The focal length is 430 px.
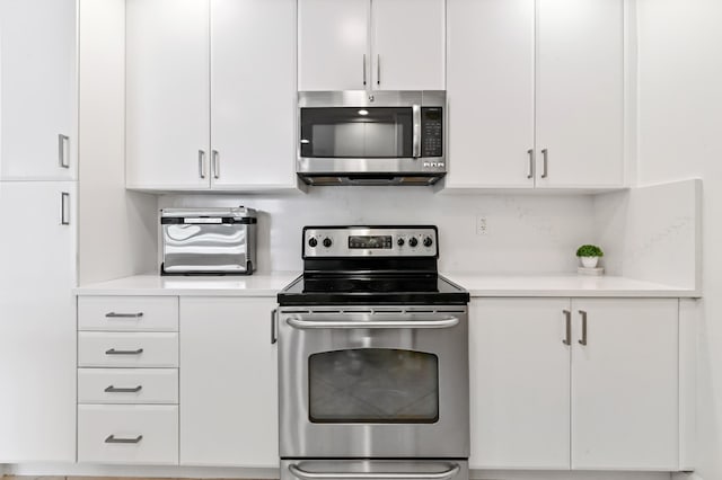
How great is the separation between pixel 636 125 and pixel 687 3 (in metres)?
0.50

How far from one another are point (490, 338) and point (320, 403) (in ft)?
2.34

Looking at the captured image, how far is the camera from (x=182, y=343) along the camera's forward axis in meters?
1.75

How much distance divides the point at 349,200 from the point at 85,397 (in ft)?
4.89

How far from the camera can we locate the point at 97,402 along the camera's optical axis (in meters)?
1.76

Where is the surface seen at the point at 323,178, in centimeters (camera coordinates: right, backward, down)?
(-19, -213, -30)

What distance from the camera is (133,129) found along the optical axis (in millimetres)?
2061

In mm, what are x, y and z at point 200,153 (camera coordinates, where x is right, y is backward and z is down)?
(-754, -2037, -405)

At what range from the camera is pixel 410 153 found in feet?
6.48

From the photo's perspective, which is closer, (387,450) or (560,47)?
(387,450)

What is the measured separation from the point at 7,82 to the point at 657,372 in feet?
9.38

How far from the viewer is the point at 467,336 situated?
1.67 meters

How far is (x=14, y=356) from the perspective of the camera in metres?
1.80

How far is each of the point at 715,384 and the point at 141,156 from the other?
8.39 feet

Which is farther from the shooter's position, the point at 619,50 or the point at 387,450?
the point at 619,50

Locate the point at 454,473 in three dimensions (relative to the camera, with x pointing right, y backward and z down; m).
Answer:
(0.35, -1.65, 0.89)

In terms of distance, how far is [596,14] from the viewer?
1991 mm

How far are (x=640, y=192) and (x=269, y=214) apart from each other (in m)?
1.82

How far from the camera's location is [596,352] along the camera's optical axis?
169cm

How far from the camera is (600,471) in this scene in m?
1.78
